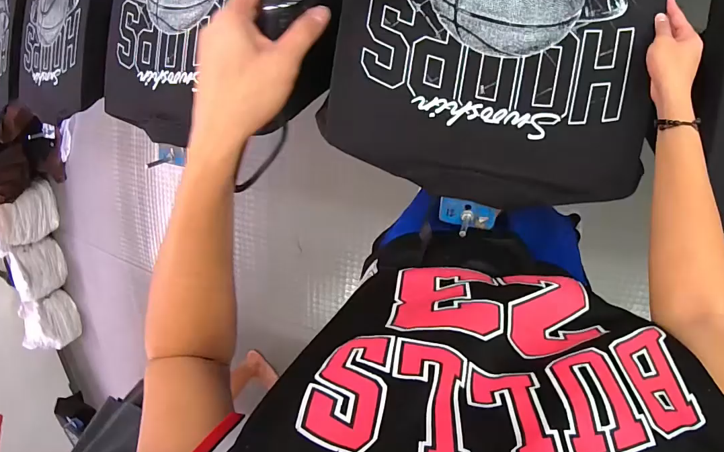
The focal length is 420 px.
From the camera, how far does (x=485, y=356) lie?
0.27 meters

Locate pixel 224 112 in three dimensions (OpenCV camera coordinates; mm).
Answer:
(-96, -74, 262)

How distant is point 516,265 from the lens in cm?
49.5

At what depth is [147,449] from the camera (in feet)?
0.78

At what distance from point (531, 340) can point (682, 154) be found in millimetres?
238

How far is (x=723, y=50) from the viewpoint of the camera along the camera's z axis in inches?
13.50

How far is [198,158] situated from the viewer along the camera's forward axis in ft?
0.89

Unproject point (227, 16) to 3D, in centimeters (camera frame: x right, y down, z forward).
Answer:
(-10.1, -14.2, 25.4)

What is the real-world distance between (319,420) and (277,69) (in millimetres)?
218

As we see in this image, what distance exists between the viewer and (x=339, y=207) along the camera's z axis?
165.8 centimetres

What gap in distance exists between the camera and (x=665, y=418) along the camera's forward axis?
176 mm

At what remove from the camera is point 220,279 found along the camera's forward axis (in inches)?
12.62

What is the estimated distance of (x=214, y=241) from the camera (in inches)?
11.97

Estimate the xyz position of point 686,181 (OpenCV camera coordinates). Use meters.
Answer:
(0.305, -0.040, 0.303)

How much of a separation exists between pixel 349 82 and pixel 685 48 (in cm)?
41.4
